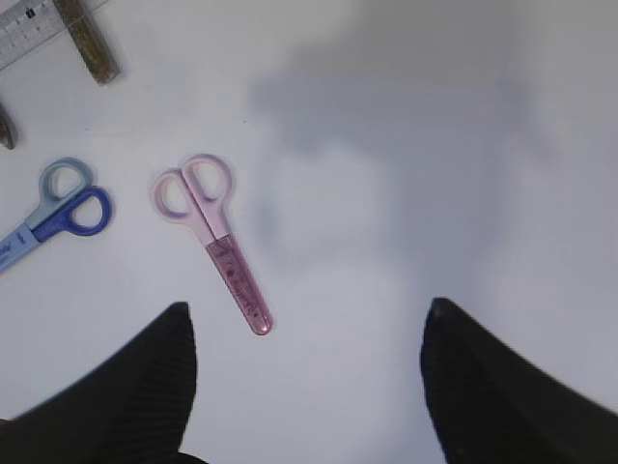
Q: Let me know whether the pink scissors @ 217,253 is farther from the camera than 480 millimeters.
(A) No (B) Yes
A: A
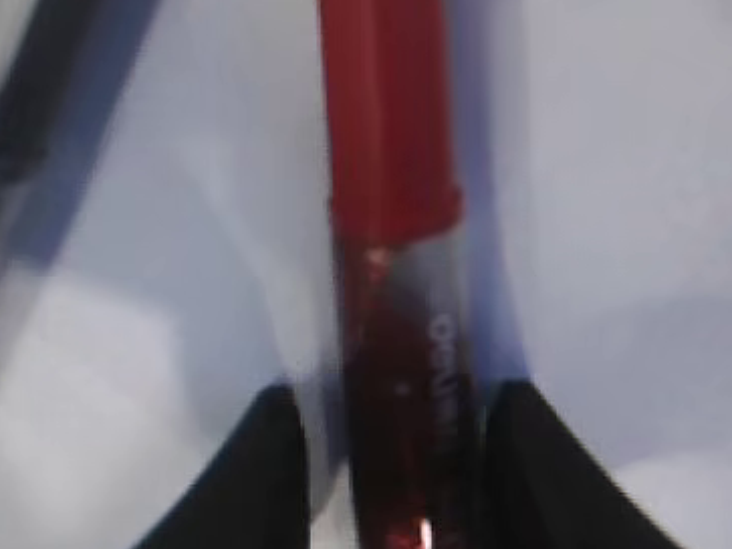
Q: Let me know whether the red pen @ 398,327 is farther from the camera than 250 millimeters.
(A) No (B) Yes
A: A
